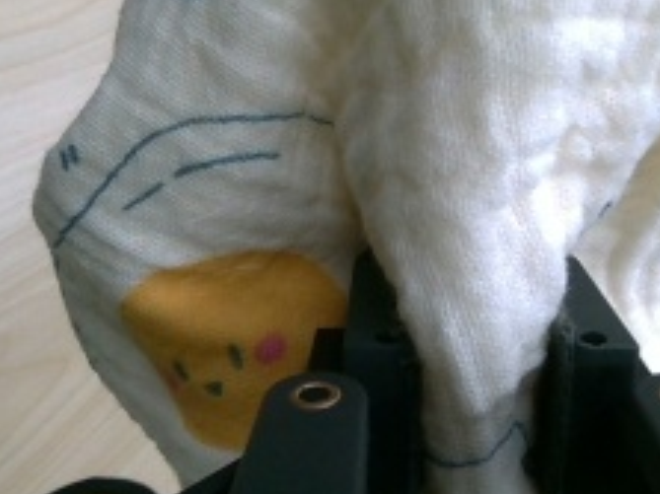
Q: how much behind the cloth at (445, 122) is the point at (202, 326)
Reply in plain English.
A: Roughly 24 mm.
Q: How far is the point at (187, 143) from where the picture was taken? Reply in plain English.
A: It's about 96 mm away.
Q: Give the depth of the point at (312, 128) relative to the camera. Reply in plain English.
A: That's 94 mm.
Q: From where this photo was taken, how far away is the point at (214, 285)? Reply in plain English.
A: I'd estimate 103 mm.
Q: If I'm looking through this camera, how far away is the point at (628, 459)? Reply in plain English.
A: Maybe 70 mm.
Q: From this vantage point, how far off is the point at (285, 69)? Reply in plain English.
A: That's 92 mm.
